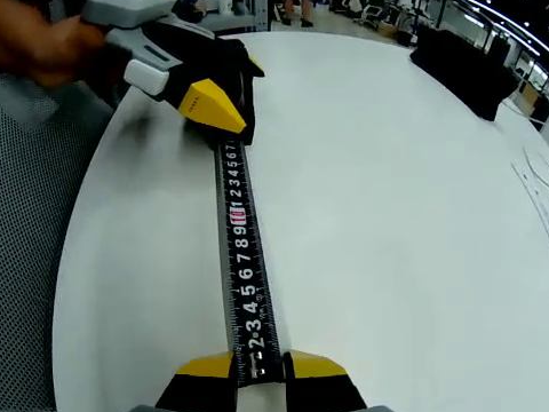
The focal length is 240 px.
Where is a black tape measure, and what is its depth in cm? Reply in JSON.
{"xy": [248, 306], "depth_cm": 12.7}
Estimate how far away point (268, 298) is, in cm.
13.2
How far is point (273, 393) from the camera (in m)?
0.115
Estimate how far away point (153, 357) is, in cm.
12.6
